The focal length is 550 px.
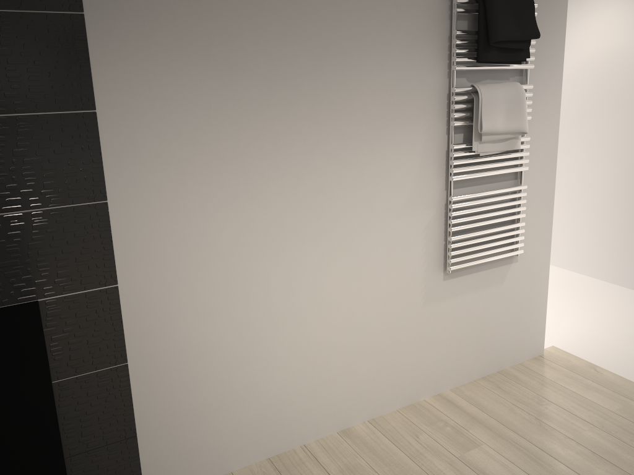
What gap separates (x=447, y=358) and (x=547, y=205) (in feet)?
3.03

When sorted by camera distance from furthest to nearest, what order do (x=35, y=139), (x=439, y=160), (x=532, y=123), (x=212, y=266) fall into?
(x=532, y=123) > (x=439, y=160) > (x=212, y=266) > (x=35, y=139)

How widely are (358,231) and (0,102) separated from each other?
1.31m

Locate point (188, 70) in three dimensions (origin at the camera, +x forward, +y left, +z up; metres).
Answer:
(1.78, 0.42, 0.48)

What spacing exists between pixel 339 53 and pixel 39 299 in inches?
51.9

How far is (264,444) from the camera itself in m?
2.20

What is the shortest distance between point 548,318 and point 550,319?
19 millimetres

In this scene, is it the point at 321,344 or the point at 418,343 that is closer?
the point at 321,344

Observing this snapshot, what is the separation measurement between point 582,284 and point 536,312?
135 cm

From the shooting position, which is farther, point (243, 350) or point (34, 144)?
point (243, 350)

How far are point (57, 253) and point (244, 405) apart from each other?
91 centimetres

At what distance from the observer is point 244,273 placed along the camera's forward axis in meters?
2.01

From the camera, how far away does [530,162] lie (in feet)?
8.69

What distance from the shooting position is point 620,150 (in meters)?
3.79

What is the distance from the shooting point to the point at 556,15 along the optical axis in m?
2.55

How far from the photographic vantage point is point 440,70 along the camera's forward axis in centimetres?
228

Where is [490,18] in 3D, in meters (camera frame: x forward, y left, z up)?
(2.20, -0.69, 0.80)

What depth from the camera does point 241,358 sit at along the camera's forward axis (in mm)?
2074

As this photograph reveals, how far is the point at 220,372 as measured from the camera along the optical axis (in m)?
2.04

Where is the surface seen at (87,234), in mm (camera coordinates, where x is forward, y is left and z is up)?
(1716, 717, -48)

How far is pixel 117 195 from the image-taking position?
174 cm

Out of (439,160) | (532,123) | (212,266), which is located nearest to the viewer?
(212,266)

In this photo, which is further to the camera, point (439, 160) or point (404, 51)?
point (439, 160)
